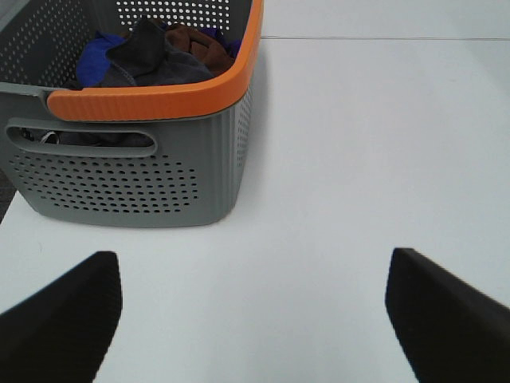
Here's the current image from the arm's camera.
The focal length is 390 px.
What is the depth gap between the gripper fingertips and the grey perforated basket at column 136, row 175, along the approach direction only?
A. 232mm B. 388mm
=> A. 232mm
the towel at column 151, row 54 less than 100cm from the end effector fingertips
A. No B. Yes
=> B. Yes
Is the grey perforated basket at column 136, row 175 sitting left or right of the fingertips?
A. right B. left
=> B. left
